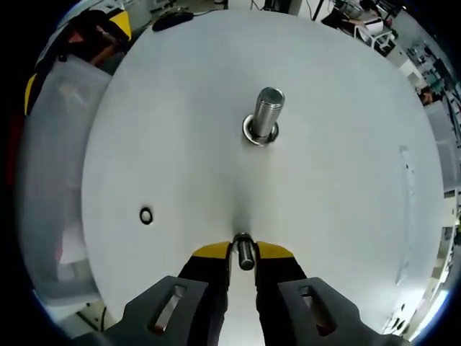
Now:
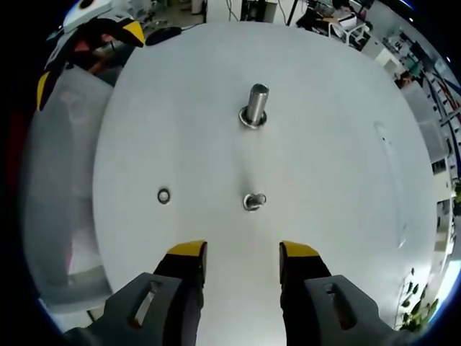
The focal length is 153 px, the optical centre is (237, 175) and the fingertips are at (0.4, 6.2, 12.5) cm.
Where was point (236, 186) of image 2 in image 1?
[232, 210]
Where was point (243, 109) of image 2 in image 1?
[248, 118]
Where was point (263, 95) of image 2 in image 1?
[276, 106]
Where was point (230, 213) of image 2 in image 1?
[221, 235]
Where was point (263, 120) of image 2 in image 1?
[273, 135]
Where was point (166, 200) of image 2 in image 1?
[148, 220]
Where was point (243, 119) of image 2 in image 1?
[248, 132]
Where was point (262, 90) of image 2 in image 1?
[275, 99]
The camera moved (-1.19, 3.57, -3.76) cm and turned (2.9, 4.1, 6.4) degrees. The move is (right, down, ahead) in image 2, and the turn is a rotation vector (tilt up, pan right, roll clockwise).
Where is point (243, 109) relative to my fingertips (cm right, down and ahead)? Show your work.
In image 1: (248, 118)
Lens distortion: too large to triangulate
Depth by eye ≈ 18.6 cm
Right of the camera ≈ 0.8 cm
Down from the camera ≈ -8.7 cm
Offset = (right, down, depth) - fingertips = (0.8, -8.7, 18.6) - (0.4, 6.2, 12.5) = (0.4, -14.9, 6.1) cm
Would the fingertips close on that exact spot? no
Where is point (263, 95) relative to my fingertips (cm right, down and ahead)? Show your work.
In image 1: (276, 106)
Lens distortion: too large to triangulate
Depth by eye ≈ 13.7 cm
Right of the camera ≈ 2.7 cm
Down from the camera ≈ -8.1 cm
Offset = (right, down, depth) - fingertips = (2.7, -8.1, 13.7) - (0.4, 6.2, 12.5) = (2.3, -14.3, 1.2) cm
Would the fingertips close on that exact spot? no
